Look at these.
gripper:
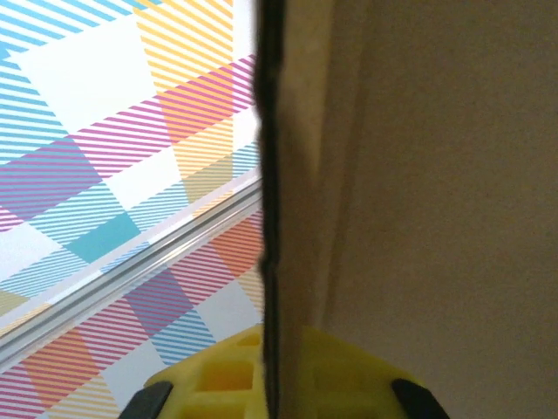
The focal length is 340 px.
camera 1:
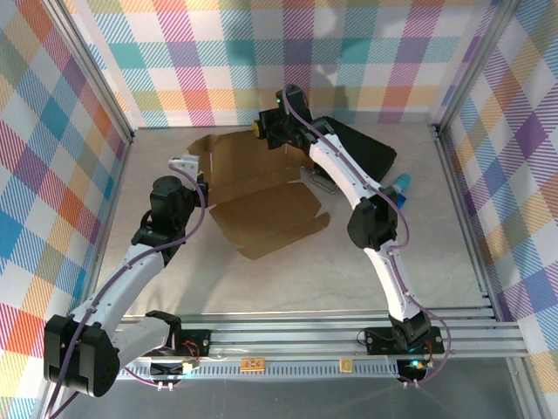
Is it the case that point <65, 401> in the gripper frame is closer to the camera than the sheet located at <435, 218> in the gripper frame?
No.
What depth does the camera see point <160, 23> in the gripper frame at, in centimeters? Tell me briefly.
Estimated at 27.3 cm.
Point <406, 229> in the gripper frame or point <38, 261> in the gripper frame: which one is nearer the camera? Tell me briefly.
The closer one is point <406, 229> in the gripper frame.
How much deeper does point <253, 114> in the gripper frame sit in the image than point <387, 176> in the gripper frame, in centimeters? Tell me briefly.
33.5 cm behind.
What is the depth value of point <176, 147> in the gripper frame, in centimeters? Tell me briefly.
42.2 cm, roughly.
